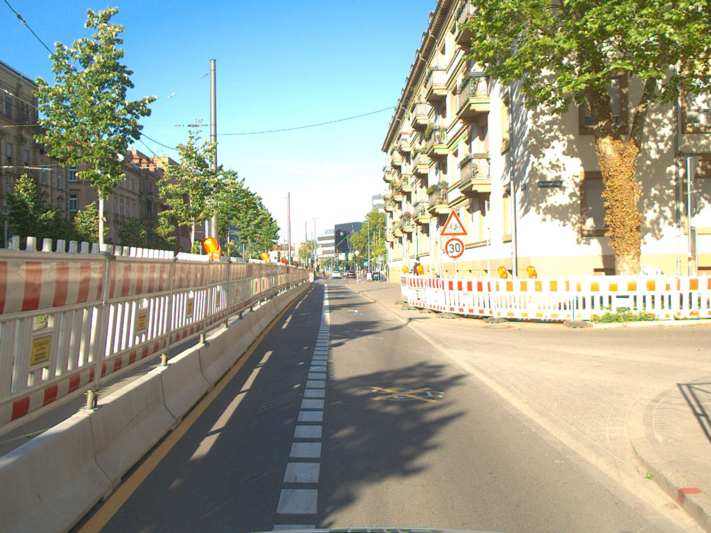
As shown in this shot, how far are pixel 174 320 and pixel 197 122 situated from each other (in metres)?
18.9

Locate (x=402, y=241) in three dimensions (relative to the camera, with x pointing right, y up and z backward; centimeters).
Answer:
(452, 229, -6913)

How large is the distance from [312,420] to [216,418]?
98 cm

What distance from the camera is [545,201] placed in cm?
2366

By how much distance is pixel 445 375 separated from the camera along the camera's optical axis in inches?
412

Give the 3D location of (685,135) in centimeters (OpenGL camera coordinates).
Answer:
(1088, 413, -2376)

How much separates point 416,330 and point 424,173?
31.1 meters

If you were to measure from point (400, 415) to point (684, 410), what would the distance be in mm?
2932

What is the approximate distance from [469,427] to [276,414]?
2.03m

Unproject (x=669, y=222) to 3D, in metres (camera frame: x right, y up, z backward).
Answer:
(10.32, 1.38, -23.69)

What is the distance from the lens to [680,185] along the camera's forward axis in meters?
23.7

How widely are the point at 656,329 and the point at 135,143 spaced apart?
11910 mm

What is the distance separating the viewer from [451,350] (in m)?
13.4

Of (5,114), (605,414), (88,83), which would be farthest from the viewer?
(5,114)

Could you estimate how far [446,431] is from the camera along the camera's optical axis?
6855 mm

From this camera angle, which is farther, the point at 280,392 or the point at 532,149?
the point at 532,149

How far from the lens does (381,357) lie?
496 inches

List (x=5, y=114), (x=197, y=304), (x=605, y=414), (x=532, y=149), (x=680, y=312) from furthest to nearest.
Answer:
1. (x=5, y=114)
2. (x=532, y=149)
3. (x=680, y=312)
4. (x=197, y=304)
5. (x=605, y=414)

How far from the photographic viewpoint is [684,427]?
6778 mm

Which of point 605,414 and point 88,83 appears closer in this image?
point 605,414

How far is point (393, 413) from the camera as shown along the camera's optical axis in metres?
7.78

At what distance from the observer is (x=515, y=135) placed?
83.6 ft

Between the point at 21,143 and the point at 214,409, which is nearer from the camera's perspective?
the point at 214,409
